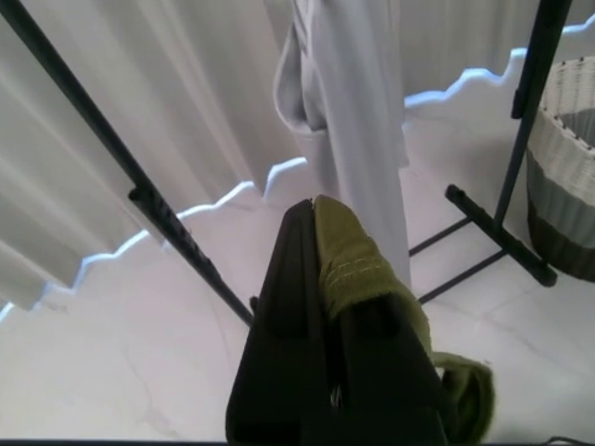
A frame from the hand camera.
Prompt: How far is the surface at 577,45 from where the picture was taken? In meters, please. Tell me briefly.
Response: Looks like 1.61 meters.

Prompt: Tell me the distance from the viewpoint to the surface at 462,322. In meters, please. Tell me briefly.
Response: Its depth is about 1.08 meters.

Prompt: What depth would a depth sensor at the camera report for the surface at 154,259? In meters, please. Tell me briefly.
Response: Roughly 1.47 meters from the viewpoint.

Prompt: how far the surface at 577,45 from the surface at 464,55
In meters, please. Tell me briefly.
Response: Close to 0.48 meters.

Prompt: Please report how much more distance separates the camera from the surface at 464,55 than from the surface at 65,119. In meters, please. Tell me briefly.
Response: The gap is 0.45 meters.

